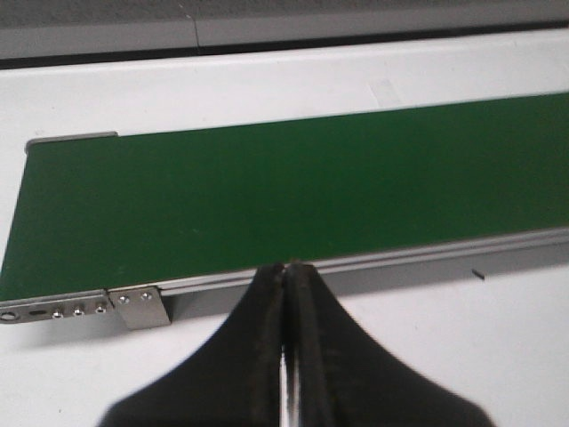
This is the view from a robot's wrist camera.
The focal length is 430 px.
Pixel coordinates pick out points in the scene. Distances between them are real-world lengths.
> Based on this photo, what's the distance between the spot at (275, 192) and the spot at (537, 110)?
About 28.1 cm, straight-line.
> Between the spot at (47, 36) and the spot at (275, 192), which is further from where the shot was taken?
That's the spot at (47, 36).
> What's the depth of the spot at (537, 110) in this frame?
Around 43.8 cm.
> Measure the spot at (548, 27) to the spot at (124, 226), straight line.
Roughly 65.7 cm.
